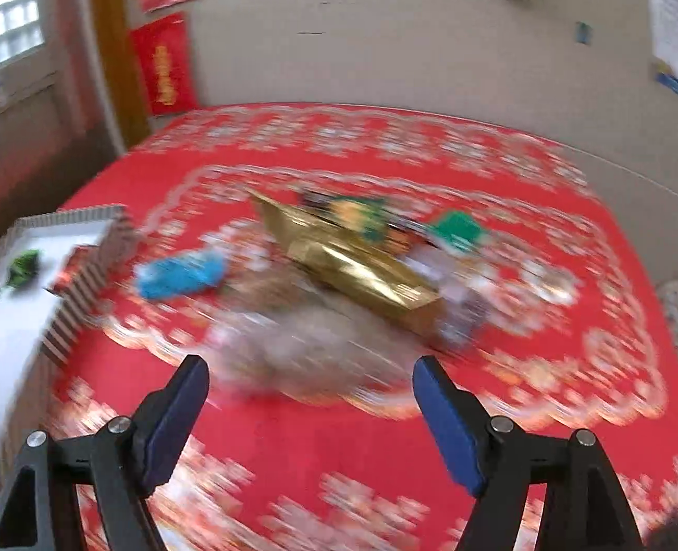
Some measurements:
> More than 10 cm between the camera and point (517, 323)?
Yes
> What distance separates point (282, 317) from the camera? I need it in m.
0.199 m
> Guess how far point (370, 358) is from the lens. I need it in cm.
18.1 cm
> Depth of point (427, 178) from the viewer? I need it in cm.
38.1 cm
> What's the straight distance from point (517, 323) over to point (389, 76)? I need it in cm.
52.9 cm
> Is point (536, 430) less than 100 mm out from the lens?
No
